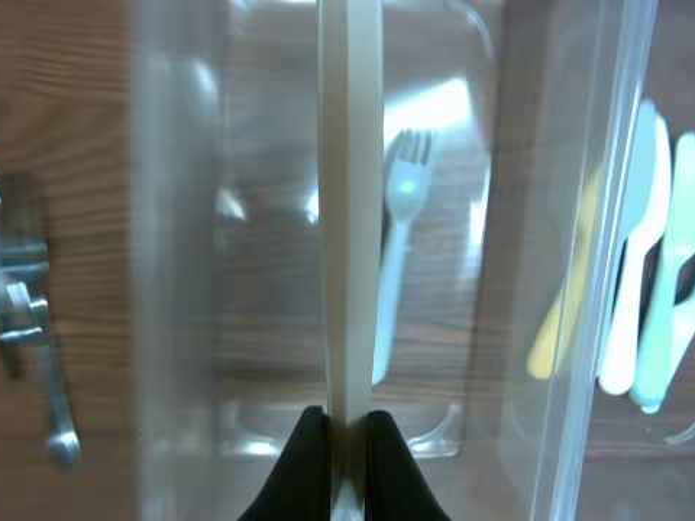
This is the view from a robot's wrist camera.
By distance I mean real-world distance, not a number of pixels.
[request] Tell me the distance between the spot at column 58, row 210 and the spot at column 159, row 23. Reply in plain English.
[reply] Roughly 0.119 m in a straight line.
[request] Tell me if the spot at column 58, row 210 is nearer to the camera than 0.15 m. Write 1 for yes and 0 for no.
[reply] 0
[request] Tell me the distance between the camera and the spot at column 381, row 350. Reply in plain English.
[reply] That's 0.299 m.
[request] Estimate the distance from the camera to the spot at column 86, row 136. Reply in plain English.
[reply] It's about 0.263 m away.
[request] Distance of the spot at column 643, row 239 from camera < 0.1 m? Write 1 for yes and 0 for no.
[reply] 0
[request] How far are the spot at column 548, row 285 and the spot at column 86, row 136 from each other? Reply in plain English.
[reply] Approximately 0.291 m.
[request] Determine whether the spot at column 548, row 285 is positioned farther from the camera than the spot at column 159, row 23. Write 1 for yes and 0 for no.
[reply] 1
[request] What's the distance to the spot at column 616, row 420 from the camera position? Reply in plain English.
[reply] The depth is 0.323 m.
